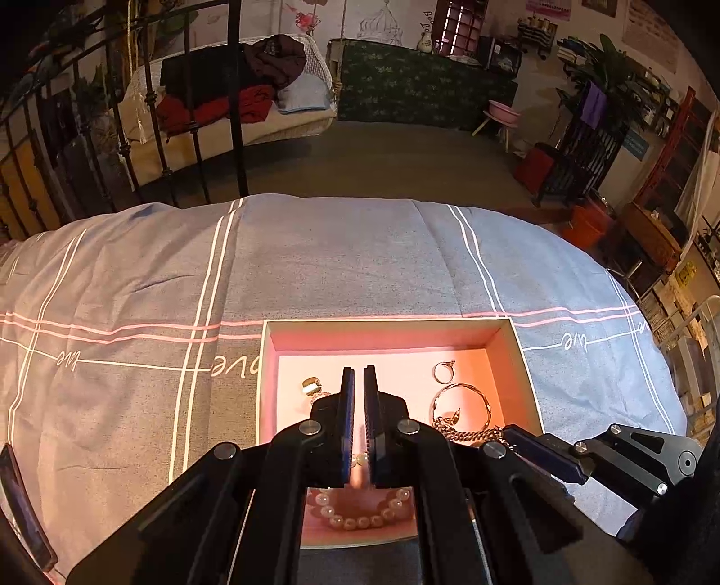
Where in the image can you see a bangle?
[464, 401]

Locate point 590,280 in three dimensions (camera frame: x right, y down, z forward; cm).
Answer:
(37.7, -3.7, 33.3)

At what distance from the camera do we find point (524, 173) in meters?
1.619

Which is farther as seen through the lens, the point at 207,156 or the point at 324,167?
the point at 324,167

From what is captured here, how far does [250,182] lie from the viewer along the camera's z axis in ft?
4.160

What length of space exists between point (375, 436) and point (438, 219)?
335 mm

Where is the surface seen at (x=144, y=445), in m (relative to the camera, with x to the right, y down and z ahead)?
(-0.185, 0.123, 0.159)

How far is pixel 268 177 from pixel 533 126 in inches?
103.18

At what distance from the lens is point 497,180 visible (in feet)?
5.401

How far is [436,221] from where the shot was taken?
0.352 m

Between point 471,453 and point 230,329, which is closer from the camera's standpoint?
point 471,453

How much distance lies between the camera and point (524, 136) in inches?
82.81

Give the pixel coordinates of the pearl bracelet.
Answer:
(361,522)

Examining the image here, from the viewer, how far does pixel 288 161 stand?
56.11 inches

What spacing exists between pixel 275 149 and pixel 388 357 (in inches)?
68.67

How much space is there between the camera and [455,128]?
2.206 meters

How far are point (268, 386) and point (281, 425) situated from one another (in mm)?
35

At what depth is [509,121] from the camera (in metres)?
1.890
